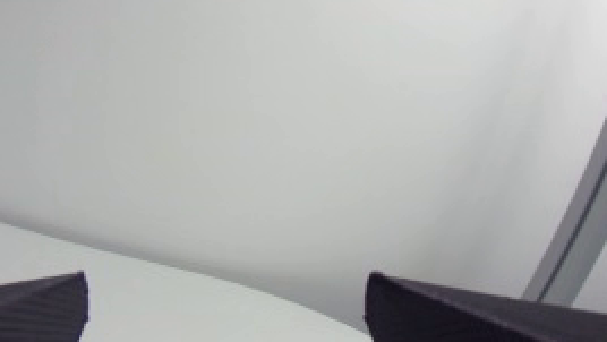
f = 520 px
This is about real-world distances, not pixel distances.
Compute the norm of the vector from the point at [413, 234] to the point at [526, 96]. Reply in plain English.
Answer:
Around 29.1 cm, point to point.
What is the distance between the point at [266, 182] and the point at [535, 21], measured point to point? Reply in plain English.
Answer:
approx 49.4 cm
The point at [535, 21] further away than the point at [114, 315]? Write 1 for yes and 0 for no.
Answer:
1
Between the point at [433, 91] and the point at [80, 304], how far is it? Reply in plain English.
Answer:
Close to 70.4 cm.
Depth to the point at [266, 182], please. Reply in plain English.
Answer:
That's 73.6 cm.
